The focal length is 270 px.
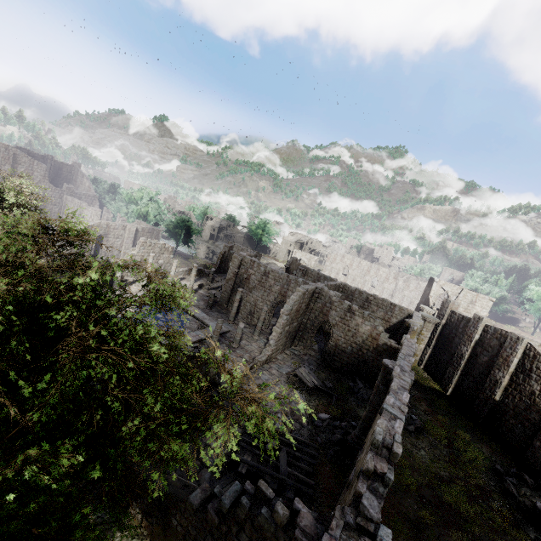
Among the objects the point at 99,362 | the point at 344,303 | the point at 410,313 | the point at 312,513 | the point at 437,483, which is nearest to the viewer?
the point at 99,362

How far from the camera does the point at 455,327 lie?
2931 centimetres

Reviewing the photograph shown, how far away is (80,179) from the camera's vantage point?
57.9m

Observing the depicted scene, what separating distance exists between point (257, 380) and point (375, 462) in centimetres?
1405

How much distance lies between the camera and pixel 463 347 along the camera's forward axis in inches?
1066

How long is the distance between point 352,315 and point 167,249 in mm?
24169

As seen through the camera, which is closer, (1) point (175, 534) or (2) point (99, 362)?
(2) point (99, 362)

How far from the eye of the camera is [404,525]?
13002 mm

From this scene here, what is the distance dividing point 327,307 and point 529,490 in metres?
17.5

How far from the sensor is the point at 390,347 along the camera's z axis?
24.1m

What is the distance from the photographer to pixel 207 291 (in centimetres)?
3625

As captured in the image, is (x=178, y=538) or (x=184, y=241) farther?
(x=184, y=241)

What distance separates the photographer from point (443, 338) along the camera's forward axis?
100 ft

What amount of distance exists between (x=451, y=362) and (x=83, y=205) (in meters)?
59.7

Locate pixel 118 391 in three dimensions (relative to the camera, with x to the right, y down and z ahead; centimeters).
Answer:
(-381, 306, 683)

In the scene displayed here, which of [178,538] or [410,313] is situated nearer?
[178,538]

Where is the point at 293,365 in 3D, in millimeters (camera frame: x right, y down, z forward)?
(2080, 8759, 24965)

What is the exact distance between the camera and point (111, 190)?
257 feet

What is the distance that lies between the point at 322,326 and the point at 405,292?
40.6 m

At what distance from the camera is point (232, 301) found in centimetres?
3299

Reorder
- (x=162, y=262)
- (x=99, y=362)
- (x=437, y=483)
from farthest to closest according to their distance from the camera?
(x=162, y=262) > (x=437, y=483) > (x=99, y=362)

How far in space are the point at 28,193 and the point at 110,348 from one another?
1904 centimetres

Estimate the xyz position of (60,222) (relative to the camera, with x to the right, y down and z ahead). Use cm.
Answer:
(-509, -115, 661)
